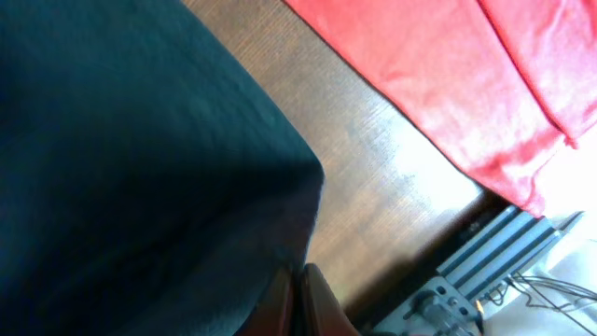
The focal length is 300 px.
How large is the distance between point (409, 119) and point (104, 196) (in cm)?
25.6

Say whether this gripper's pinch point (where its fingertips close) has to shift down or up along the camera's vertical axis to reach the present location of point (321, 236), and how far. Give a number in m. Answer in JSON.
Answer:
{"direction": "down", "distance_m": 0.027}

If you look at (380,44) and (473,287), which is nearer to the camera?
(380,44)

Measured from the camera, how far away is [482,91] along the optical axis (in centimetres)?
24.4

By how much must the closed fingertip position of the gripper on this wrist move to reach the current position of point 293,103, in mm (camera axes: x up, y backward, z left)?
(85, -142, 2)

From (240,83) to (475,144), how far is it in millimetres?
201

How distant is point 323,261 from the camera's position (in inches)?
10.96

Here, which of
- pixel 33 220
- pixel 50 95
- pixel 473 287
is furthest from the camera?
pixel 473 287

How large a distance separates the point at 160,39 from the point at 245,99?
2.83 inches

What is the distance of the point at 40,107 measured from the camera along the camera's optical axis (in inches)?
8.60

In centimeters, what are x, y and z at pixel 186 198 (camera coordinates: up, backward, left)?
(-2.6, -25.1, 9.1)

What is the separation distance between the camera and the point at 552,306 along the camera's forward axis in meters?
0.302

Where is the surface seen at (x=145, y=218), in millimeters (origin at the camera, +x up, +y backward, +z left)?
(-43, -253, 126)

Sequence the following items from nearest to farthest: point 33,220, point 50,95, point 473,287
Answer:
point 50,95
point 33,220
point 473,287

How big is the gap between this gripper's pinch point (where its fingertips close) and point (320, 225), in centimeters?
17.5

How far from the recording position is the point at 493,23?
0.230m

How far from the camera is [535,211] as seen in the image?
248 millimetres

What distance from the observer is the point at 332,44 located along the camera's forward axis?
0.226 metres

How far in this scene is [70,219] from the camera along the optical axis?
0.803ft

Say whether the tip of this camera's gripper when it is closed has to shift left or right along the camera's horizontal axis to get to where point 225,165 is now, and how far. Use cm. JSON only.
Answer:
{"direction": "left", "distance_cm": 5.7}

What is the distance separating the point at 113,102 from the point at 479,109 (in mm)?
288

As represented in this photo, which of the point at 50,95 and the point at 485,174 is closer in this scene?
the point at 50,95

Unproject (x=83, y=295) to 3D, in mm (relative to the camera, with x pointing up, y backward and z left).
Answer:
(-112, -261, 185)

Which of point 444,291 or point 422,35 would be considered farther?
point 444,291

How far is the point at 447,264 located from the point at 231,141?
8.55 inches

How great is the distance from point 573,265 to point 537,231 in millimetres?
76

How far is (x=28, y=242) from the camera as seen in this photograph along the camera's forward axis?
245 mm
